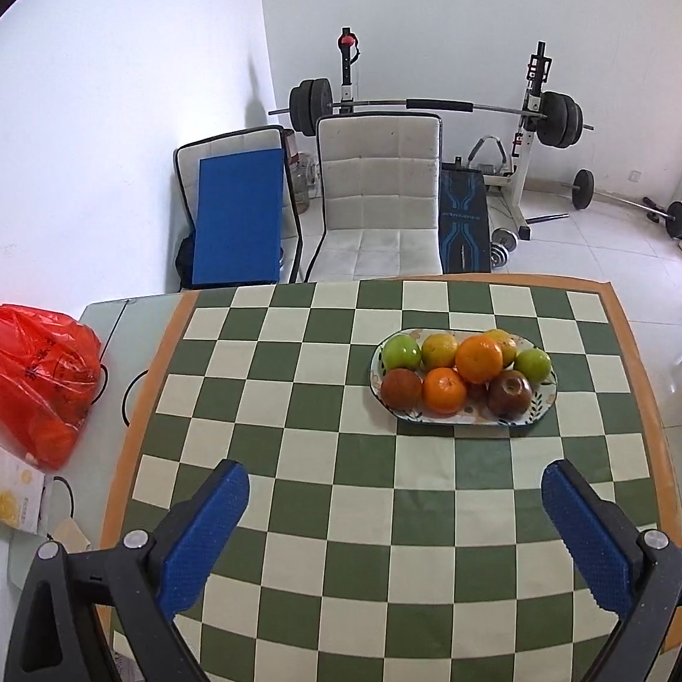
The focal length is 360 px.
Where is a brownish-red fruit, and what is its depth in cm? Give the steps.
Pixel: (401, 388)
Edges: (400, 368), (400, 411)
Span in pixels = 411 − 368 = 43 px
Physical span ≈ 5.6 cm
Distance from the camera = focal length × physical span ÷ span in pixels = 360 × 5.6 ÷ 43 = 46.9 cm
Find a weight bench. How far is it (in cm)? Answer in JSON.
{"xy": [465, 221], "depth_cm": 168.4}
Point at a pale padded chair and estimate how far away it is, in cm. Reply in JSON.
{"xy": [379, 204], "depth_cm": 114.5}
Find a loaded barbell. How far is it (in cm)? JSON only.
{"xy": [426, 106], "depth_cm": 155.1}
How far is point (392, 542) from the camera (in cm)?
40.1
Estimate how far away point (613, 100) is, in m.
1.643
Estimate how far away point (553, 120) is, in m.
1.446
